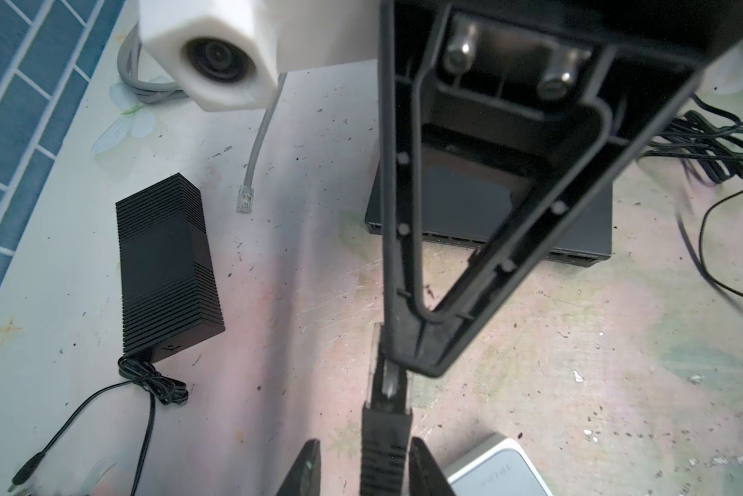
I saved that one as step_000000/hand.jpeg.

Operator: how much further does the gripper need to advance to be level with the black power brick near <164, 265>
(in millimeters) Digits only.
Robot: 157
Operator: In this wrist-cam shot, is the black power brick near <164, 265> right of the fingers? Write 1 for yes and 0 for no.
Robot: 0
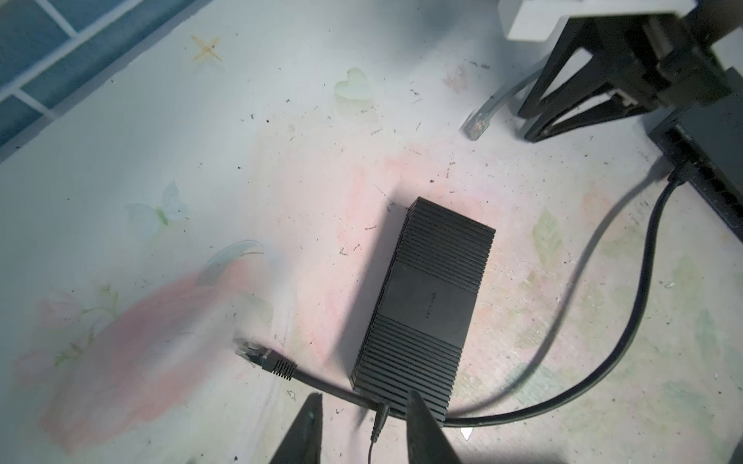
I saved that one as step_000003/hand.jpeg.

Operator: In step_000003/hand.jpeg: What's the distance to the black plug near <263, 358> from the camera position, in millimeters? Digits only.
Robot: 193
